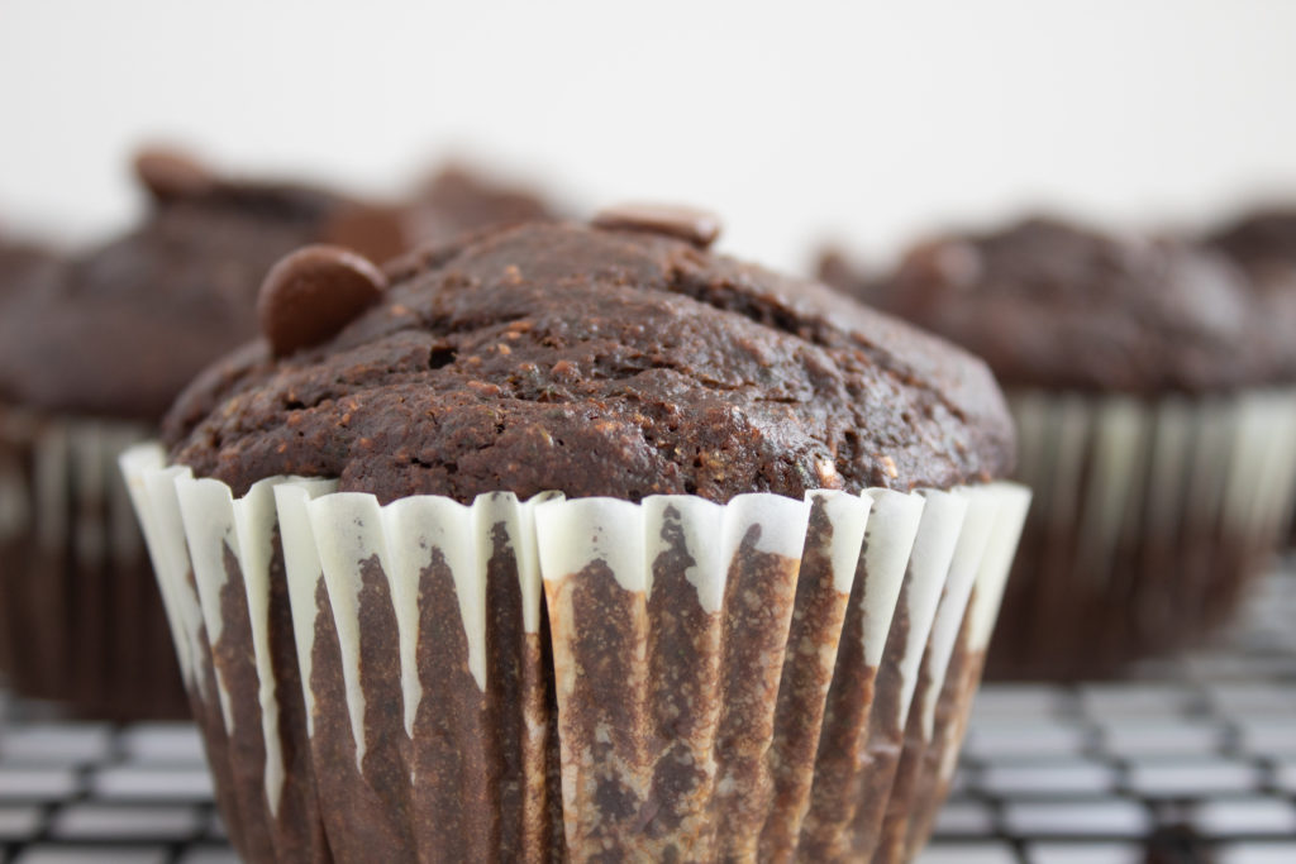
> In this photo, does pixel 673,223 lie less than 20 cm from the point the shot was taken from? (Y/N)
Y
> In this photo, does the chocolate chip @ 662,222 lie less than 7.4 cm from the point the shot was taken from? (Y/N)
N
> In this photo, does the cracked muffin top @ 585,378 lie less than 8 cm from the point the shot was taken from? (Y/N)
N
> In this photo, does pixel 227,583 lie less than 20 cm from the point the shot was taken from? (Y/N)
Y
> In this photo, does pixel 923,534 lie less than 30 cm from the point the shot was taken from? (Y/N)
Y
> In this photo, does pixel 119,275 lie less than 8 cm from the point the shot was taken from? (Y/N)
N
